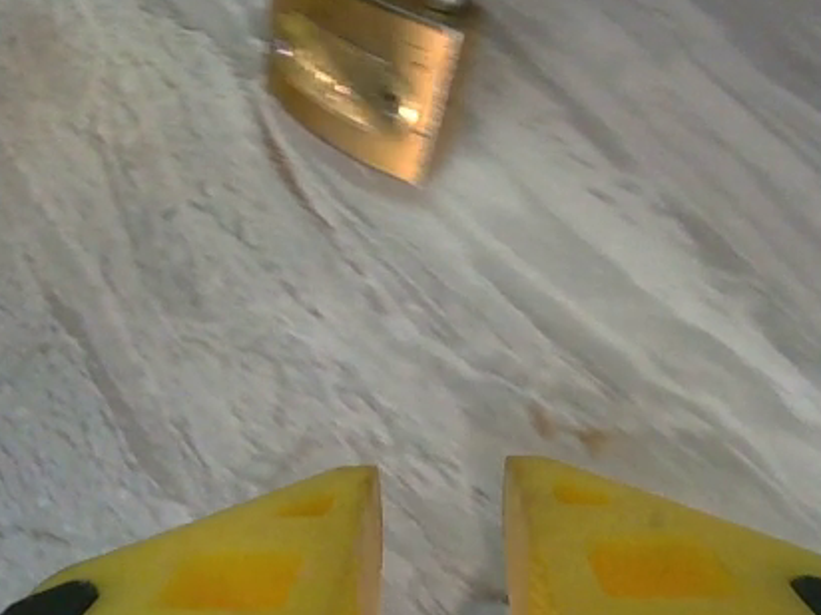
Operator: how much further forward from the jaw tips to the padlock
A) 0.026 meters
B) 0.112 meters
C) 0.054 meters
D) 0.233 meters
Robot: A)
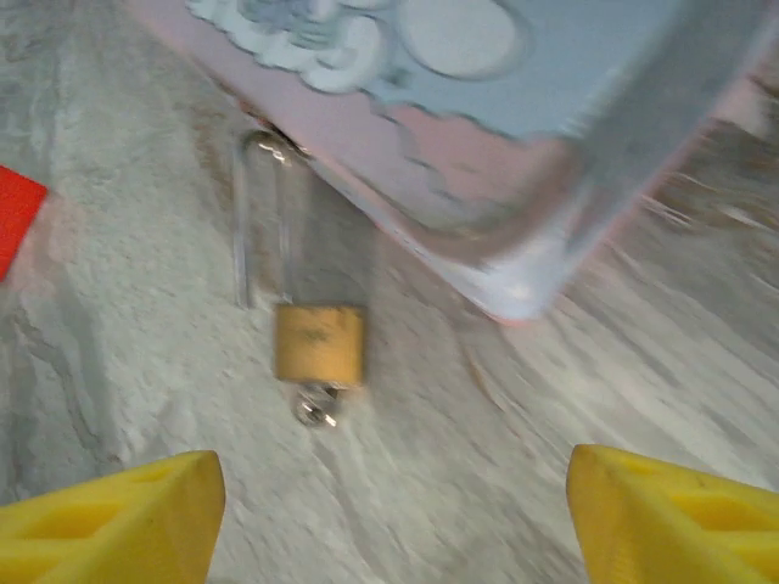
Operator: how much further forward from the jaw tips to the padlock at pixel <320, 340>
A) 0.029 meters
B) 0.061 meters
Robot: B)
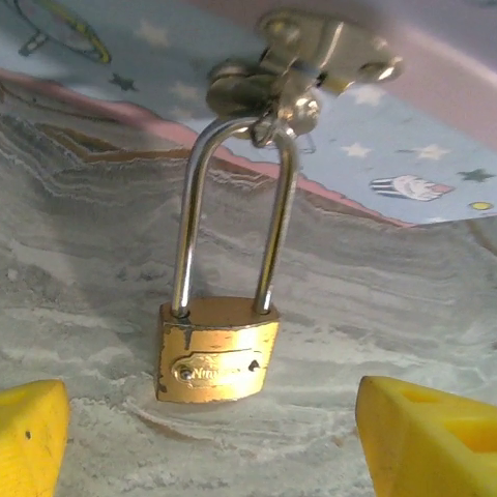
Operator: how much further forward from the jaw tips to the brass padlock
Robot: 0.009 meters
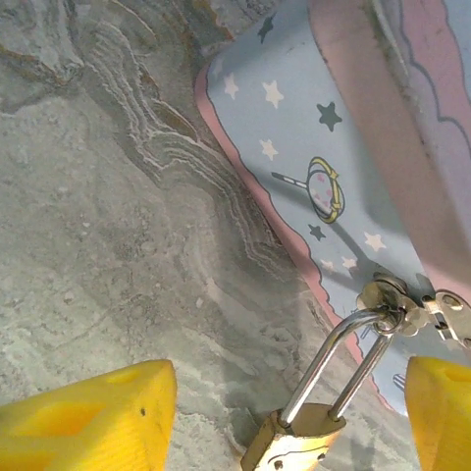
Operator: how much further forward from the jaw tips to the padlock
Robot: 0.013 meters
